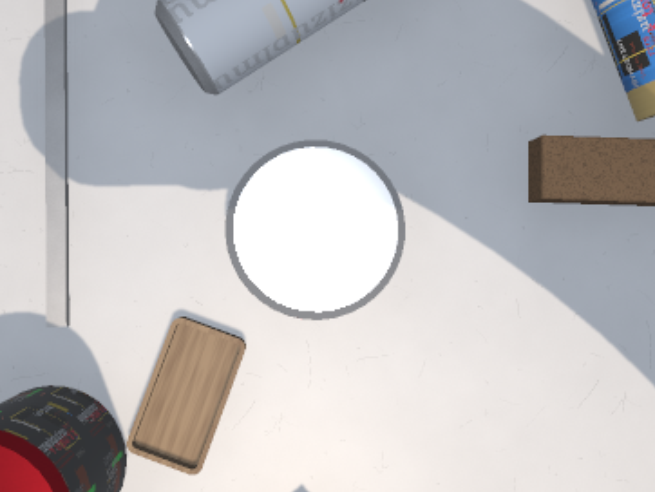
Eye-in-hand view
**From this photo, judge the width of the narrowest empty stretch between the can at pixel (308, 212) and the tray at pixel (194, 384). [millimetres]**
22 millimeters.

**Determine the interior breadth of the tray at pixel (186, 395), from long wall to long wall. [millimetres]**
33 millimeters.

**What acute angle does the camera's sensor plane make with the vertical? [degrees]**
86°.

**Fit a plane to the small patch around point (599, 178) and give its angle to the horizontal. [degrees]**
0°.

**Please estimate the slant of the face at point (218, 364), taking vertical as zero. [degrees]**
90°.

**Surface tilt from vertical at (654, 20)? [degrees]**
50°.

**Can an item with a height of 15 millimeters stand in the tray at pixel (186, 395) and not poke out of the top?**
No.

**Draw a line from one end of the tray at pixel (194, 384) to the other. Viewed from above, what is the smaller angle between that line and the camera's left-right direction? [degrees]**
70°.

